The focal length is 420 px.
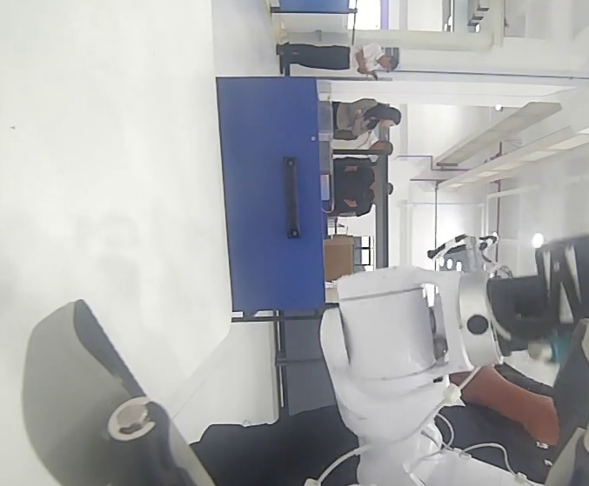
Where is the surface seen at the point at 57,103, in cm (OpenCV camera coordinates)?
(-14.6, -8.6, 29.7)

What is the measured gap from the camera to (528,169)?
678.2 cm

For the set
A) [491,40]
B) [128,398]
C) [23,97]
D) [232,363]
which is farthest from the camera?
[491,40]

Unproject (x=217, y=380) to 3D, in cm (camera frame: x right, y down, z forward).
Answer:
(-55.0, 97.6, 298.7)

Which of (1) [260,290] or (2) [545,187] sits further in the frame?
(2) [545,187]

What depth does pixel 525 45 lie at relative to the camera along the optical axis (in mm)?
5374

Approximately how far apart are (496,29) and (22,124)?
665.9 centimetres

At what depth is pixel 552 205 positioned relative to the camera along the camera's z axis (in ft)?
20.552

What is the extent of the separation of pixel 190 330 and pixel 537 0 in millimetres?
7289

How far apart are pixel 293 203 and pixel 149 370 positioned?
1.369ft

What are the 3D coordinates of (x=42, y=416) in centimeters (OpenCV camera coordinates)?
(-4.9, 3.4, 8.4)

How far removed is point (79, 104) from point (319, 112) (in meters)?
0.504

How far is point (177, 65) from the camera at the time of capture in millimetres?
524

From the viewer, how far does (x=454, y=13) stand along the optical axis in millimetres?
6255

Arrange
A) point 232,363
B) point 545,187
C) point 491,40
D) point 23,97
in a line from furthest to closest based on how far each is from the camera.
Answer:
point 545,187 > point 491,40 > point 232,363 > point 23,97

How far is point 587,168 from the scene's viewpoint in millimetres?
5668

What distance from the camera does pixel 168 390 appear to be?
42.5cm

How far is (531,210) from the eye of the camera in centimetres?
669.6

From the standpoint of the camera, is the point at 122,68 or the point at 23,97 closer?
the point at 23,97

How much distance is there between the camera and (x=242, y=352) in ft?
12.258

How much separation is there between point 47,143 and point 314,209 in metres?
0.513

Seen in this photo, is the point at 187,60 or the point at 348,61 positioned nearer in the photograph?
the point at 187,60

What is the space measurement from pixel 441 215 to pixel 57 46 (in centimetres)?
754.8
